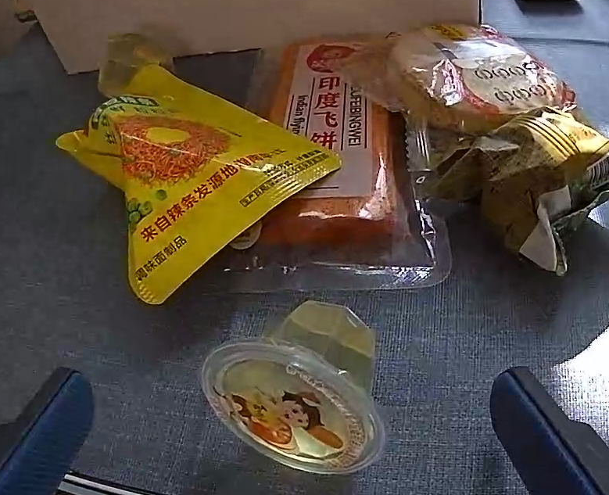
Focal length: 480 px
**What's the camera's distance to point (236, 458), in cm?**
It's roughly 12.7 cm from the lens.

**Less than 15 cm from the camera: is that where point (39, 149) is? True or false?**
False.

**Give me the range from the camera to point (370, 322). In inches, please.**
5.7 in from the camera.

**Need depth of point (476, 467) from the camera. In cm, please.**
About 11.3 cm.

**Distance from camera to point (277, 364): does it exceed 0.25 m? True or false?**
False.

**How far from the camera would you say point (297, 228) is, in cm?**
Roughly 16.1 cm.

